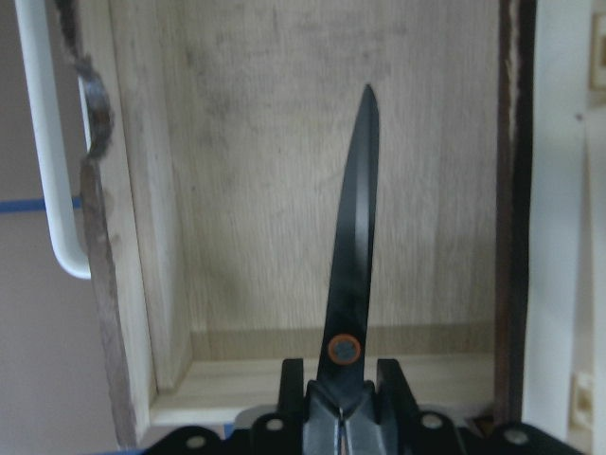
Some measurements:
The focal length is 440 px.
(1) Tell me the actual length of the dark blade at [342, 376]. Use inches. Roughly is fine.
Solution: roughly 4 inches
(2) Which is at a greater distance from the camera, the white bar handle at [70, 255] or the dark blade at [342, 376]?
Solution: the white bar handle
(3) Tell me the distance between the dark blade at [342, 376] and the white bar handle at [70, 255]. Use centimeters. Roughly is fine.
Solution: roughly 17 centimeters
